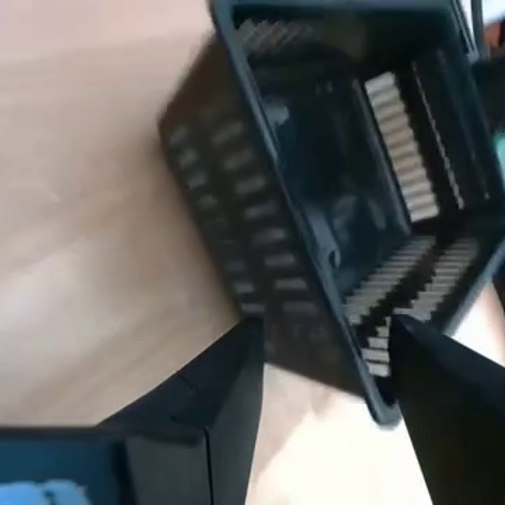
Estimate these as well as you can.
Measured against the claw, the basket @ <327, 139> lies right.
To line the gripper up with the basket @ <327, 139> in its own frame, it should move 0.01 m to the right and 0.03 m up.
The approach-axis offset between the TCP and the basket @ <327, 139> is 0.13 m.
